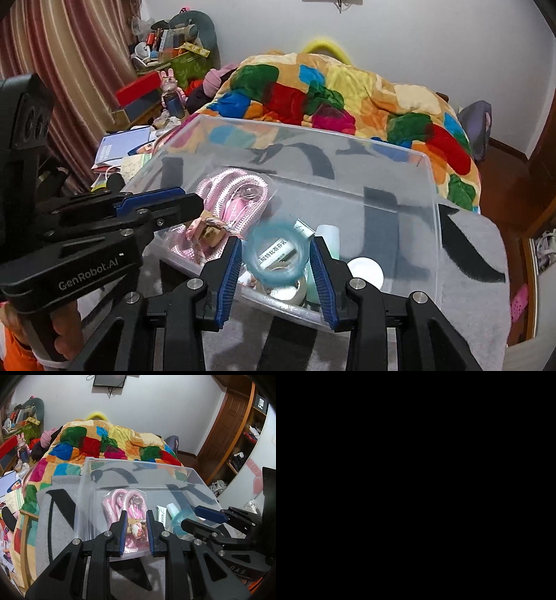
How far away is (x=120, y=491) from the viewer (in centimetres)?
19.2

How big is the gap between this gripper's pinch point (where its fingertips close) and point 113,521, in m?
0.04

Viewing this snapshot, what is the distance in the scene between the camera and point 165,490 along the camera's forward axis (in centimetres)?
27.3

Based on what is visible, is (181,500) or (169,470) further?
(181,500)

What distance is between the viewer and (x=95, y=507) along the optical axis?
0.19 metres

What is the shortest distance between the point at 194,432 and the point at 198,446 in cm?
43.8

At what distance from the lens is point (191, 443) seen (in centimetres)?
197.9

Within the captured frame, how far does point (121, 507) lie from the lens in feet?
0.57

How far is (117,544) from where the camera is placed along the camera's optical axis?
2.77 inches

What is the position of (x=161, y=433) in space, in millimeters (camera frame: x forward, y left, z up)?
(1671, -415, 941)

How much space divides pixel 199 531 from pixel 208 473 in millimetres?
2296

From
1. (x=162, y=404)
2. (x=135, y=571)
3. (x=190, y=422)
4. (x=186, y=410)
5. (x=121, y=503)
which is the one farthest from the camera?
(x=190, y=422)

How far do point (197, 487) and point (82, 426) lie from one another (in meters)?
0.65

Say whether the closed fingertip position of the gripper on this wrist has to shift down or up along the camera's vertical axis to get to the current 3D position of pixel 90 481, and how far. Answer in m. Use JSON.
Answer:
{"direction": "up", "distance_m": 0.045}

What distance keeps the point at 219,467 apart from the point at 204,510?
139.3 centimetres

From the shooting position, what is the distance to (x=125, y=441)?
708 millimetres

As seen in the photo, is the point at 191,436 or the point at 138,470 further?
the point at 191,436

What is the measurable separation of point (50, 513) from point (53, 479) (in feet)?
0.82

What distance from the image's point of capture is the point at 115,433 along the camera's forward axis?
66.6 centimetres

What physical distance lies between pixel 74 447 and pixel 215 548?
2.095 ft

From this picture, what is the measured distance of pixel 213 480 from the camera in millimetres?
1279

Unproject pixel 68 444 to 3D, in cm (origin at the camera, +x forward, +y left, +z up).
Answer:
(44.8, 37.1, 22.8)

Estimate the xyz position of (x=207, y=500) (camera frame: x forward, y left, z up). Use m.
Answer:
(0.208, -0.162, -0.032)

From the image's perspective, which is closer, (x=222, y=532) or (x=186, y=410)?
(x=222, y=532)

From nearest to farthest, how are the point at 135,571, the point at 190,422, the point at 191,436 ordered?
the point at 135,571 < the point at 190,422 < the point at 191,436

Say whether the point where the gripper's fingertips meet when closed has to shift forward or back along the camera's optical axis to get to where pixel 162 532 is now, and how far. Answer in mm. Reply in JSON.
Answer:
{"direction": "back", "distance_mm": 53}

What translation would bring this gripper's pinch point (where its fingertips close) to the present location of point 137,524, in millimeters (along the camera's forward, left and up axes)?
(6, 1, -15)
